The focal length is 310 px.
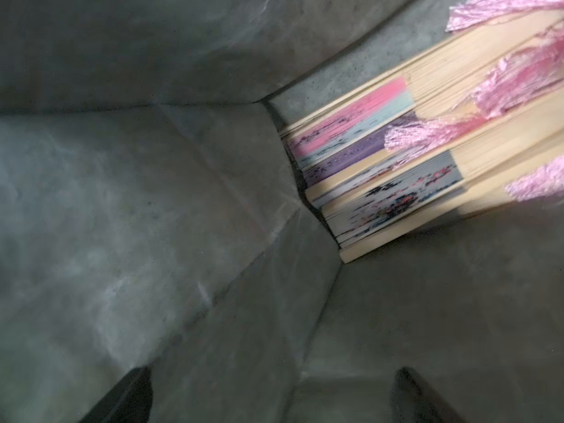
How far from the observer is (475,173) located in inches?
9.42

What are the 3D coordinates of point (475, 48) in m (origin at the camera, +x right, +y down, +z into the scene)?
(0.134, -0.106, 0.219)

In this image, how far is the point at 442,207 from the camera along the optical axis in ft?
0.836

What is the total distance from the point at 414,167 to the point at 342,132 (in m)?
0.065

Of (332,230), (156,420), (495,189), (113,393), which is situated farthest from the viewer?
(332,230)

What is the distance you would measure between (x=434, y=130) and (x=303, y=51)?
0.384ft

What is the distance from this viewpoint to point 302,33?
0.192 metres

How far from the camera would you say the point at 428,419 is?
0.254ft

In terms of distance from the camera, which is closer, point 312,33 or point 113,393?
point 113,393

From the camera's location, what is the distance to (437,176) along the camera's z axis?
251mm

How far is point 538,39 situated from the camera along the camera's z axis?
8.00 inches

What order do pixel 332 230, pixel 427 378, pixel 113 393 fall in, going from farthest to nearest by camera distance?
pixel 332 230 → pixel 427 378 → pixel 113 393

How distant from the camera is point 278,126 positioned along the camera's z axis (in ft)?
0.917

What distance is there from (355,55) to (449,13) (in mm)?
65

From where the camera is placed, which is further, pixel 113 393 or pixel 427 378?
pixel 427 378

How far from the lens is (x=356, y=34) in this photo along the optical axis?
20.7 cm

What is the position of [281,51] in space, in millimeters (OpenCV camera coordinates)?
(0, -96, 199)

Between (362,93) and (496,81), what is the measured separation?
91 mm

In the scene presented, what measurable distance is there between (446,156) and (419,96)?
49 millimetres

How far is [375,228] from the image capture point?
279 millimetres

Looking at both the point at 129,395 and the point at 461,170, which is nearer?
the point at 129,395

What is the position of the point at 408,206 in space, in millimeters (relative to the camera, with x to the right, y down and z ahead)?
(106, -4, 265)

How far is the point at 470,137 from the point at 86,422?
0.266 meters
